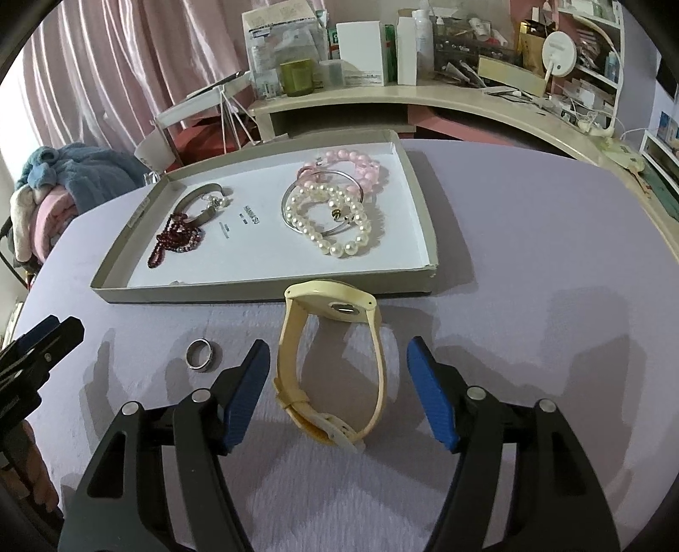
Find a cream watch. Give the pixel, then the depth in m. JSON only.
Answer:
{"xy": [335, 365], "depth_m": 0.133}

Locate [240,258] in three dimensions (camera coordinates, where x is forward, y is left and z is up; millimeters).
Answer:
(190, 75, 13)

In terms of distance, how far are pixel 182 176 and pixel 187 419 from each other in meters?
0.322

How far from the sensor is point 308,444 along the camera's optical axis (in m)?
0.109

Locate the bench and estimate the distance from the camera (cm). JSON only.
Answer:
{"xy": [531, 263], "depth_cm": 15.3}

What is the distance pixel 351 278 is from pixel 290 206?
103 mm

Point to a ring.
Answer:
[200,355]

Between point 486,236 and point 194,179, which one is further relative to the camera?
point 194,179

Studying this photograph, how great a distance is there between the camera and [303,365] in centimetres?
13.5

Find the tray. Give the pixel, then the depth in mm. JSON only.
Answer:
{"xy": [263, 293], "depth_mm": 151}

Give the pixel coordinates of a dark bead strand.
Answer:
(174, 238)

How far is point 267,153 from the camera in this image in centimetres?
26.5

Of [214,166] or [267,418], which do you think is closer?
[267,418]

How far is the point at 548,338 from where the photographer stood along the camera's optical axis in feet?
0.391

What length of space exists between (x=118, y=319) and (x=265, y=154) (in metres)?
0.231

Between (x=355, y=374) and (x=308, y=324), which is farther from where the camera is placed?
(x=308, y=324)

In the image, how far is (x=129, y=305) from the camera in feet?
0.590

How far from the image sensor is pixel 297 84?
0.493 meters

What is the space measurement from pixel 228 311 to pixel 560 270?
0.243 m

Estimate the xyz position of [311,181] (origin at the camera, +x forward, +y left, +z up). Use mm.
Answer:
(224, 25, 84)

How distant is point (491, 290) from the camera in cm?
14.6

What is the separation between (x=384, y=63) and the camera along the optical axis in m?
0.478
